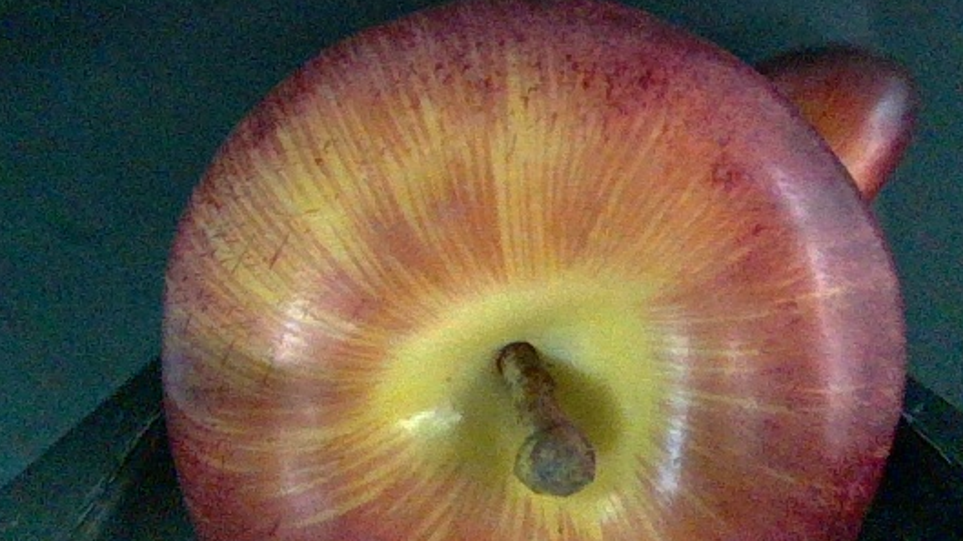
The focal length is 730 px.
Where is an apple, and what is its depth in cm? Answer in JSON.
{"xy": [534, 319], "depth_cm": 6.5}
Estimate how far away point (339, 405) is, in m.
0.064
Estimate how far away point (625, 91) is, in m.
0.064
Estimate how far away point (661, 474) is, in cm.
6.6
